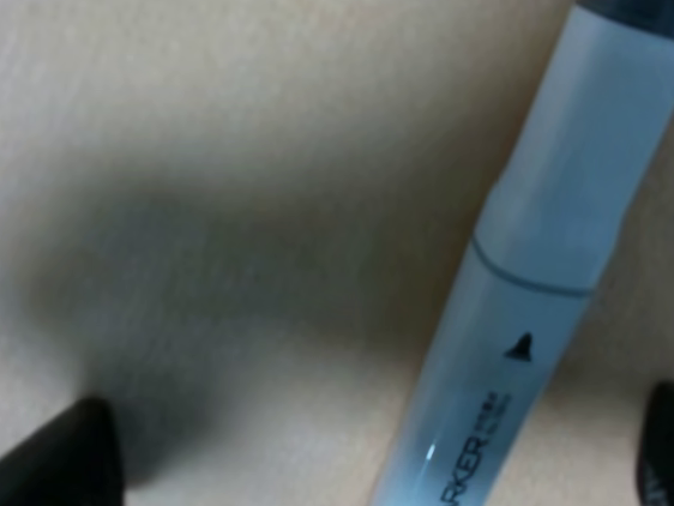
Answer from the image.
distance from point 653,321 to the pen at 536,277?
3.0 centimeters

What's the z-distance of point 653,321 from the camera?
11.2 centimeters

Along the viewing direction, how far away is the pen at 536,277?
9.4 centimeters

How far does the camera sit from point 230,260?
10.5 centimeters

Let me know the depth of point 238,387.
11.5 centimeters

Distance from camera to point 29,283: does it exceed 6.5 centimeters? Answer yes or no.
Yes

